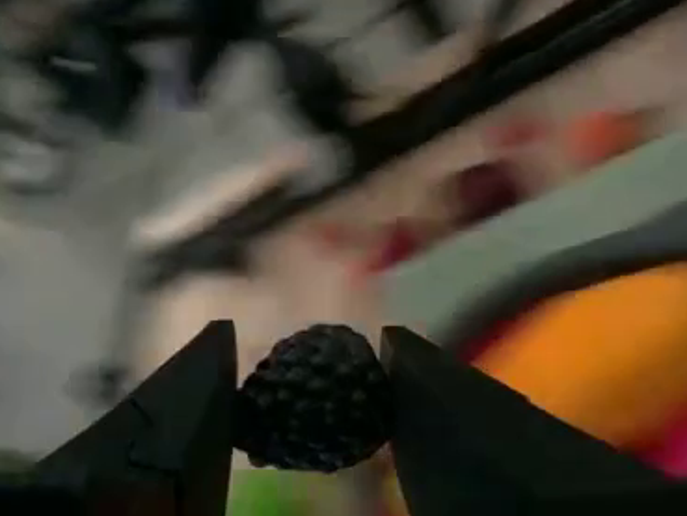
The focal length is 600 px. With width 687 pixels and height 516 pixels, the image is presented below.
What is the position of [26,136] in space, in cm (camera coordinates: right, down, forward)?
(-234.8, -90.0, 415.8)

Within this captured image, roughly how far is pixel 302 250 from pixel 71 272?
9.030ft

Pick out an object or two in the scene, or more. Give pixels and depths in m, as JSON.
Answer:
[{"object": "dark bumpy berry", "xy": [308, 397], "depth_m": 0.094}]

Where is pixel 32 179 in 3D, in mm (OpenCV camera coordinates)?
(-2352, -592, 4256)

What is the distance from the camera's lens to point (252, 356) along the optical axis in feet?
2.140

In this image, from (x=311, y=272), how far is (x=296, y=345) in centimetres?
57.9

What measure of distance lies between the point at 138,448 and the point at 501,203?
496 millimetres

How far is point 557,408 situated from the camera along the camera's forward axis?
0.221 metres

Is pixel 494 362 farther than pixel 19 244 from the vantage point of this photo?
No

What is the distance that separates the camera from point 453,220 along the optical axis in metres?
0.548

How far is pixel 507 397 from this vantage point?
0.080 meters

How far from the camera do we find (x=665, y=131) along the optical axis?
545mm

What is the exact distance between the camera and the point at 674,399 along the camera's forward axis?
206 mm

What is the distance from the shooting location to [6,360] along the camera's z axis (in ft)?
9.604

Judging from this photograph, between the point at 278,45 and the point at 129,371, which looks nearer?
the point at 278,45

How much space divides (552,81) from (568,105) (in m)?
0.049

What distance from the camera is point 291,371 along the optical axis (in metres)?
0.096

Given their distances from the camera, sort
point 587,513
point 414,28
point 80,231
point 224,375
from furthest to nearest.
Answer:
point 80,231 > point 414,28 > point 224,375 > point 587,513
